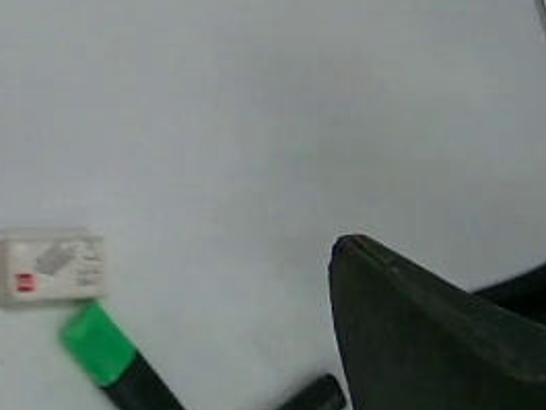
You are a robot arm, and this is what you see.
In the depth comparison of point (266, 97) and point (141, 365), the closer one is point (141, 365).
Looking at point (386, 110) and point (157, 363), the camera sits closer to point (157, 363).
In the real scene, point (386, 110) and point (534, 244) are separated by 18.1 centimetres, point to point.
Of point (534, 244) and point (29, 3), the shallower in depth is point (29, 3).
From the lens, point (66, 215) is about 40.1 centimetres away.
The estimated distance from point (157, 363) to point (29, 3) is 20.3 centimetres.
